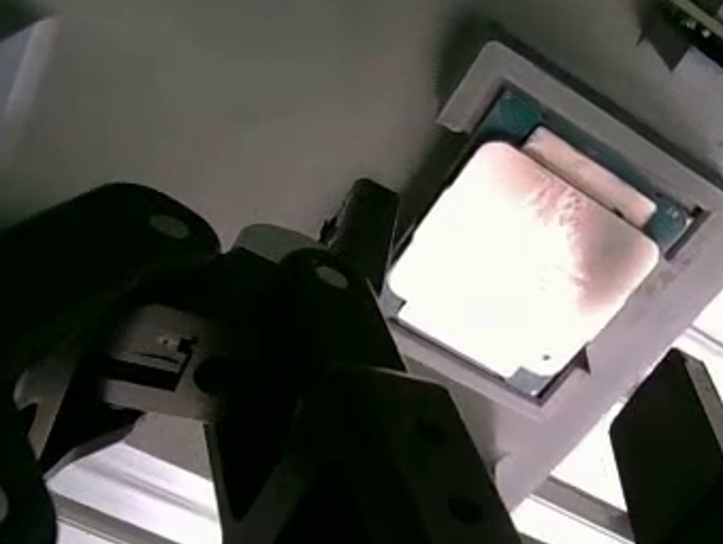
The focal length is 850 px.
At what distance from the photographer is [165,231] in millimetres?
112

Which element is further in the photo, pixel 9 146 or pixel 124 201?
pixel 9 146

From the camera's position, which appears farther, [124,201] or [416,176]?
[416,176]

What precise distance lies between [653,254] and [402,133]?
0.179ft

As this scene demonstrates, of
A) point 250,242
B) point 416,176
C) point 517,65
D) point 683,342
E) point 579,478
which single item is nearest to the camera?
point 250,242

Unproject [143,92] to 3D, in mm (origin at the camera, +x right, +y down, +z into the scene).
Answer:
(-41, -34, 172)

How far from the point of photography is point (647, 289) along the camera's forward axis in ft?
0.588

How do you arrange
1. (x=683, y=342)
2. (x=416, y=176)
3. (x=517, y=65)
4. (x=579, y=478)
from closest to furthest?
(x=517, y=65) < (x=416, y=176) < (x=683, y=342) < (x=579, y=478)

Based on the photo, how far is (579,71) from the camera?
0.159 metres

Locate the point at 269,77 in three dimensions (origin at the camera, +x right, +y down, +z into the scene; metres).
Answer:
(-0.017, -0.036, 0.168)

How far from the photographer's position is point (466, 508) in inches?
3.19

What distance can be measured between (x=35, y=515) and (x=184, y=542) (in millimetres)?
187

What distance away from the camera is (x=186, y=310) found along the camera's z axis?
0.105m

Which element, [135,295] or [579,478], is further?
[579,478]

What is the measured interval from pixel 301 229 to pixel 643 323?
0.255 feet

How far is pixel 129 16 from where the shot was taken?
0.542ft

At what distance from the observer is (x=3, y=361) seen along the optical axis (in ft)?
0.273

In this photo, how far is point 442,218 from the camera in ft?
0.528

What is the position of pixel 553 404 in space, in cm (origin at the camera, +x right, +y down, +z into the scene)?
(4.3, 2.9, 18.3)

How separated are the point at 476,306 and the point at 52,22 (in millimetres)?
95

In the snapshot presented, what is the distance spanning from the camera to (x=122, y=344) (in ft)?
0.336

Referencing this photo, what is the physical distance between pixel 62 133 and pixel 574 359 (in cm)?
11.4

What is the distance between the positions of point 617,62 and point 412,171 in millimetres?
45
